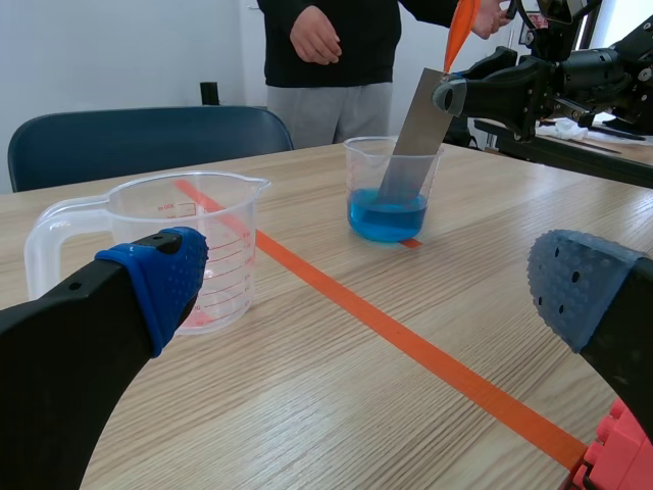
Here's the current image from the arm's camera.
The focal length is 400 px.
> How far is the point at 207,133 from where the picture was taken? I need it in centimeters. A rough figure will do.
Maybe 69 cm.
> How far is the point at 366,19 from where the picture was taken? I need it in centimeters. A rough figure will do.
Maybe 93 cm.
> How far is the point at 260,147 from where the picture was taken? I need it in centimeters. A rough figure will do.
Maybe 74 cm.
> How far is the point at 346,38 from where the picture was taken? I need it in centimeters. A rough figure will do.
Maybe 93 cm.
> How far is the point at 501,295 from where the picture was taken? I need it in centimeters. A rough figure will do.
Maybe 31 cm.
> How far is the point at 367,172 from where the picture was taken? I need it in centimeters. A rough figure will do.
Maybe 35 cm.
